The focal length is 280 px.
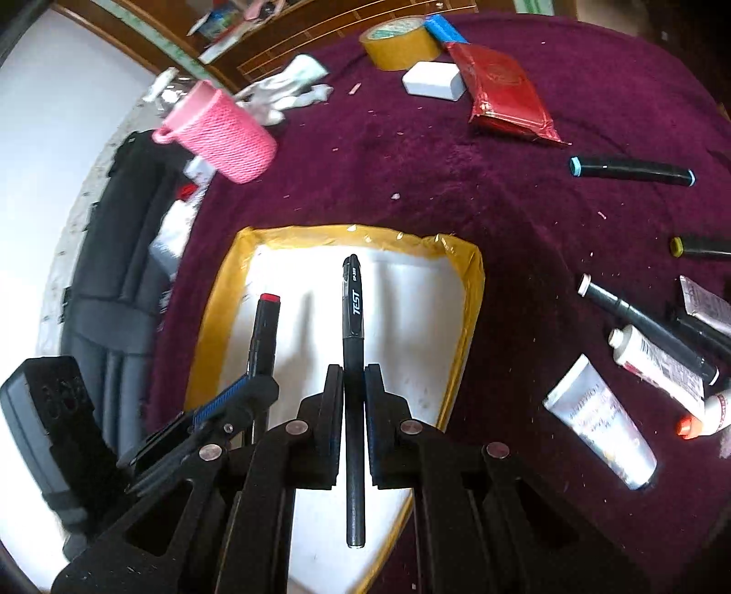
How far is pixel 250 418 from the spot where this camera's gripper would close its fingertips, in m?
0.059

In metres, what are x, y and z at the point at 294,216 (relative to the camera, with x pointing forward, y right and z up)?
(0.259, -0.055, 0.080)

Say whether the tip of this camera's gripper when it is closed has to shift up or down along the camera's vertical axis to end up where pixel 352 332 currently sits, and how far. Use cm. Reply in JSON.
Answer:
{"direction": "up", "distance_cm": 2.2}

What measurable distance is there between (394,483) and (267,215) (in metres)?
0.274

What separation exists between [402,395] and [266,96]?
0.400 m

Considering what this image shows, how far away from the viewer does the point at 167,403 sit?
0.284 meters

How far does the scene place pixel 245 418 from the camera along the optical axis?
0.128 meters

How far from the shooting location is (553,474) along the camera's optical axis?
110 mm

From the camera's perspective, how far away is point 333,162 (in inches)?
10.16

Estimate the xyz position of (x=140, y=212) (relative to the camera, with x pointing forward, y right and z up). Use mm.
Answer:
(856, -850, 351)

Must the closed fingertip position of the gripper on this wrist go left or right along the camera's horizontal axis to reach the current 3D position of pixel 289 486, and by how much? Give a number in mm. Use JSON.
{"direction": "left", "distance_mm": 18}

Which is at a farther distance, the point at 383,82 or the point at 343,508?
the point at 383,82

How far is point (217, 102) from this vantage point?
217 mm

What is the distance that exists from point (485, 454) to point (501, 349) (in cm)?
9.6

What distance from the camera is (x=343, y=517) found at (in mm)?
151

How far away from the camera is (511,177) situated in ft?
0.562

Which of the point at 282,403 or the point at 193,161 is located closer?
the point at 282,403

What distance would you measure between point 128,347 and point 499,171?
3.776ft

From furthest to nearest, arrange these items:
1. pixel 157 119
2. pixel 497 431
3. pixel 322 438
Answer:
pixel 157 119 > pixel 497 431 > pixel 322 438

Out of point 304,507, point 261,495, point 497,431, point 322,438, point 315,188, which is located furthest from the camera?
point 315,188

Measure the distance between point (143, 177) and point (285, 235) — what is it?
1.150 meters

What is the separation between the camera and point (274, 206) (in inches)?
10.99

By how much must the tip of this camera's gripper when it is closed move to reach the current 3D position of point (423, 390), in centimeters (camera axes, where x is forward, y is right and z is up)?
(2.6, 4.1, -1.7)

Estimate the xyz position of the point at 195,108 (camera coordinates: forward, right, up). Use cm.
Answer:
(20.7, -16.1, 19.8)

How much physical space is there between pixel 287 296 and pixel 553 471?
22.6cm

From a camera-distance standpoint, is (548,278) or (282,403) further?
(282,403)

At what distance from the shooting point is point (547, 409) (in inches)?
4.92
